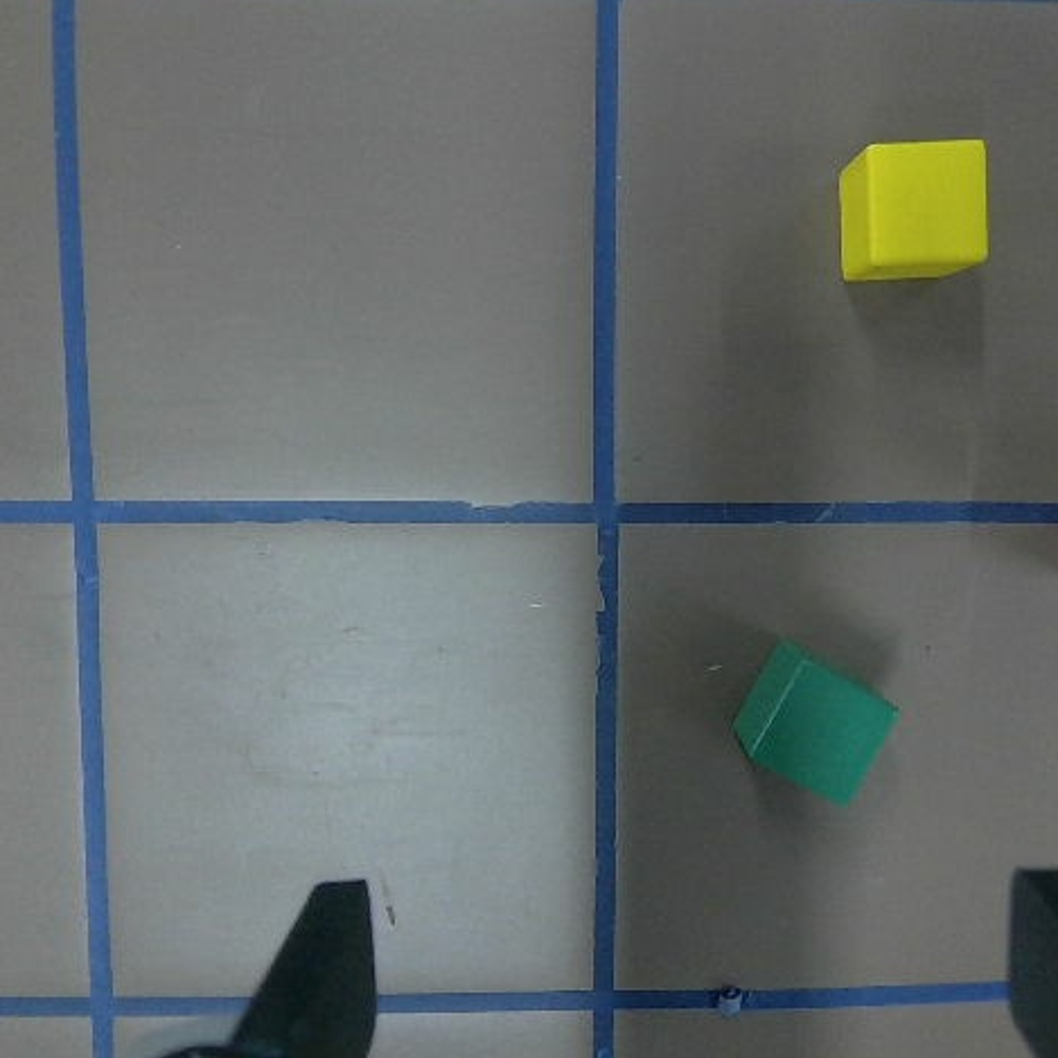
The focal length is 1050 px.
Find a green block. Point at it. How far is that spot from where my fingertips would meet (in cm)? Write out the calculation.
Where the fingertips would meet: at (682, 898), depth ~ 16.0 cm
Green block: at (813, 727), depth ~ 44.9 cm
Ahead = object depth - fingertip depth = 44.9 - 16.0 = 28.9 cm
Right of the fingertips ~ 7.8 cm
Down from the fingertips ~ 3.0 cm
Straight-line distance = sqrt(ahead**2 + right**2 + down**2) = sqrt(28.9**2 + 7.8**2 + 3.0**2) = 30.1 cm
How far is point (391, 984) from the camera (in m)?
0.506
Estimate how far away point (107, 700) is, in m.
0.488
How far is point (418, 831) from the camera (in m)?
0.500
